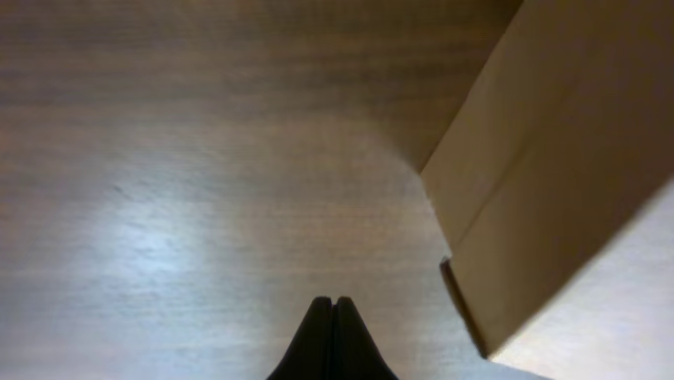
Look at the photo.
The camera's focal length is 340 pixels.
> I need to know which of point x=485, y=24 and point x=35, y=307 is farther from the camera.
Point x=35, y=307
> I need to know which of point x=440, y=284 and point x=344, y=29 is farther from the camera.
Point x=440, y=284
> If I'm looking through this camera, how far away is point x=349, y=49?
Approx. 15.0 cm
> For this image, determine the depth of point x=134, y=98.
Approx. 16.2 cm
